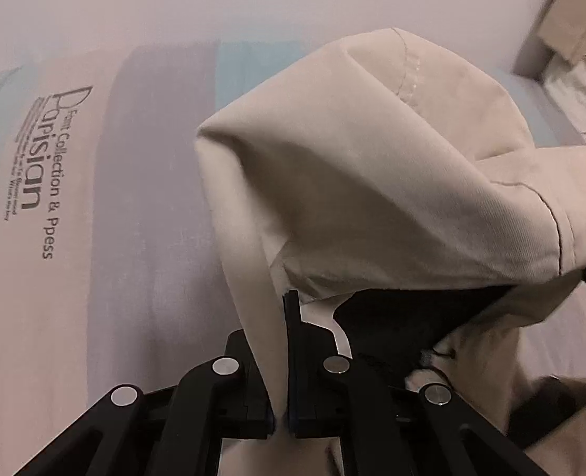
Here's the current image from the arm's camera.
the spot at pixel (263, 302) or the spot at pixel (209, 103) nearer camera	the spot at pixel (263, 302)
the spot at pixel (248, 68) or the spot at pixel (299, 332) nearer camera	the spot at pixel (299, 332)
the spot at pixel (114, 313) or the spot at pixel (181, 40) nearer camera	the spot at pixel (114, 313)
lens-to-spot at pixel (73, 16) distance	356 mm
